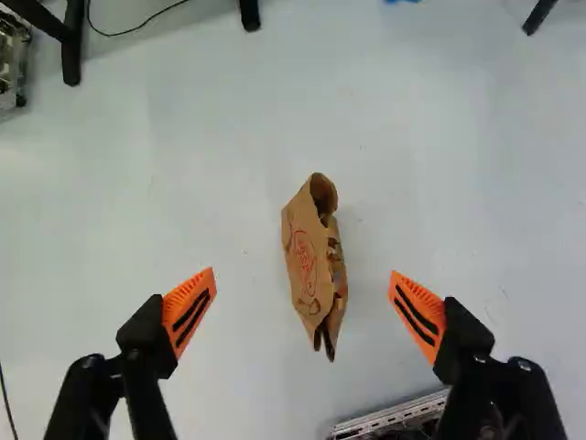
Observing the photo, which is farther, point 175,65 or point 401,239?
point 175,65

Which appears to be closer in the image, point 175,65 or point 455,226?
point 455,226

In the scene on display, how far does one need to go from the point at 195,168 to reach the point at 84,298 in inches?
28.77

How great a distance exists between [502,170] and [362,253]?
0.528 m

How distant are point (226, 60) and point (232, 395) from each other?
1275 millimetres

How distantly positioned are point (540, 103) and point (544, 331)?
74.2cm

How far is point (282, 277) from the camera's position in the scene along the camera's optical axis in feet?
2.582

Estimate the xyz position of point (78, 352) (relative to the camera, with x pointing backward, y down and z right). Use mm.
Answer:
(-895, 521, -945)

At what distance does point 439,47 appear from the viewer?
74.4 cm

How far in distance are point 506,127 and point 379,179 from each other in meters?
0.443

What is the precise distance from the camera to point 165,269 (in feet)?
2.799

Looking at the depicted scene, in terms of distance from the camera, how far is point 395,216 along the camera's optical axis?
29.19 inches

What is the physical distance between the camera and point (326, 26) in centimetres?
80.2

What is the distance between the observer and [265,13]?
32.96 inches

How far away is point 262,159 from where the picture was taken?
816 millimetres

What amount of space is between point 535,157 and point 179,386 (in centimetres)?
149.2

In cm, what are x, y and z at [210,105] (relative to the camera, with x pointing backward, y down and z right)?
(-85.5, -48.6, -35.8)

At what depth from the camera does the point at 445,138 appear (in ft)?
2.392

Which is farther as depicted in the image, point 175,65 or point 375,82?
point 175,65

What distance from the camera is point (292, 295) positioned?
72.7 centimetres

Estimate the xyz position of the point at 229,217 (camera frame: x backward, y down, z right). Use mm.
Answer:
(-825, -44, -271)
